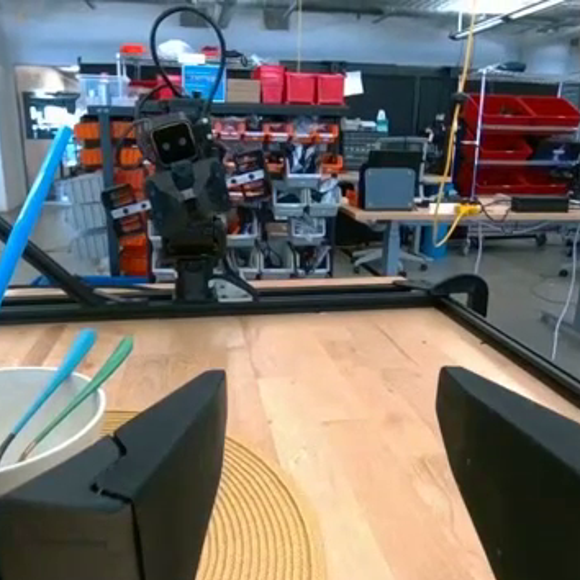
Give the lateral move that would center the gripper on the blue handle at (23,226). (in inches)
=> left: 5
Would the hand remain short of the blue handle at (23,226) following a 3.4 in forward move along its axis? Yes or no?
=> yes
